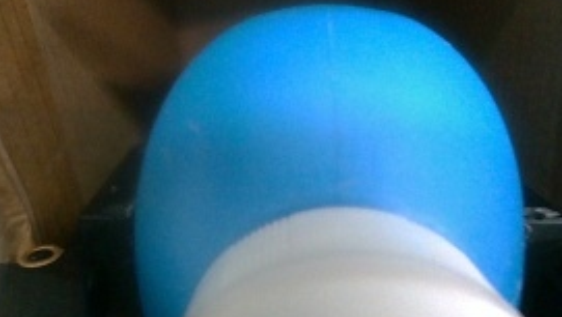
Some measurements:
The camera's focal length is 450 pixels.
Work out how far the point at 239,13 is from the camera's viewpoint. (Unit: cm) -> 19.7 centimetres
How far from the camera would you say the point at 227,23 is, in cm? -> 19.8 centimetres
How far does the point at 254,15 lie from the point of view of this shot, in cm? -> 19.8 centimetres
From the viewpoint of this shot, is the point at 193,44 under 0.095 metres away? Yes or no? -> No
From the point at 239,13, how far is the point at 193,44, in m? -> 0.024 metres
